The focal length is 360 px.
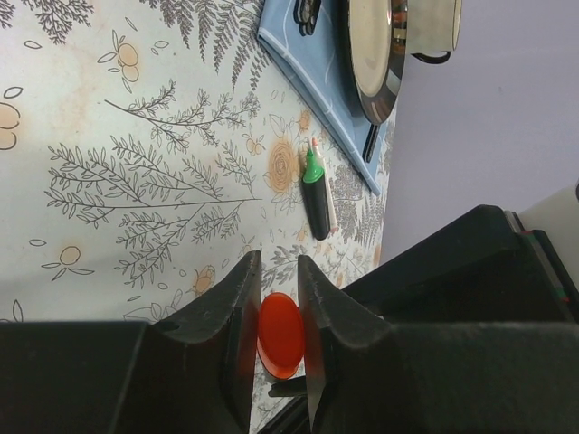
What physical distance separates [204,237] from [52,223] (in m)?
0.091

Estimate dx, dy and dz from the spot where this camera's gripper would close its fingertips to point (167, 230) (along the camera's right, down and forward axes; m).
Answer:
(-0.062, -0.013, 0.045)

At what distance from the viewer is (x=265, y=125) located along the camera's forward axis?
0.266 metres

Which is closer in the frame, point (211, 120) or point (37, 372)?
point (37, 372)

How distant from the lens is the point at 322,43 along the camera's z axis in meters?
0.316

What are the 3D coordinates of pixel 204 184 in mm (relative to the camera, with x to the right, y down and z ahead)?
(-48, -21, 215)

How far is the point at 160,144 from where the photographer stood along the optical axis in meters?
0.183

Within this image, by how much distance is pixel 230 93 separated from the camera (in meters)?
0.226

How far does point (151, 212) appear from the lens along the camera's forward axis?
18.4cm

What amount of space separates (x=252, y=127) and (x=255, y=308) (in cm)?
18.3

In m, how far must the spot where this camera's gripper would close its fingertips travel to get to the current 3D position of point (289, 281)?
0.186

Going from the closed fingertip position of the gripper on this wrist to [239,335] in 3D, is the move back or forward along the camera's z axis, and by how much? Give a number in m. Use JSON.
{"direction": "back", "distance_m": 0.082}

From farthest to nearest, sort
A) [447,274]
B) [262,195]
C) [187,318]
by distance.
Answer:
[262,195]
[447,274]
[187,318]

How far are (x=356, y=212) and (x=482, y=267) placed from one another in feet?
1.116

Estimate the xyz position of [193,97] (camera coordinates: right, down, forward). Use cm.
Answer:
(-5.0, -6.9, 19.9)

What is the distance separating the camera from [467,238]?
0.477 ft

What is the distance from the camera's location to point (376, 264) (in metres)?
0.616

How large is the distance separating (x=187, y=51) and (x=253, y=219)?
4.82 inches

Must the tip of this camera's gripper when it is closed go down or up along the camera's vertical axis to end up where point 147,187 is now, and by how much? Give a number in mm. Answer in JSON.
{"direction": "up", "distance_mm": 35}

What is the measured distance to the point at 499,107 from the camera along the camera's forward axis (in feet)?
1.873

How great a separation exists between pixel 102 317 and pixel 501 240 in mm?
177

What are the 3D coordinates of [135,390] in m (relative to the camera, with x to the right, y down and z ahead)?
(-0.013, 0.015, 0.030)

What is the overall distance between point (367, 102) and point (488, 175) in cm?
30.8

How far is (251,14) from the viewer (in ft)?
0.771

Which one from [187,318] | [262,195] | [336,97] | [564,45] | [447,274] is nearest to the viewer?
[187,318]

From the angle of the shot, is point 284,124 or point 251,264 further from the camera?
point 284,124

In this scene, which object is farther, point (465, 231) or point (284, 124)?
point (284, 124)
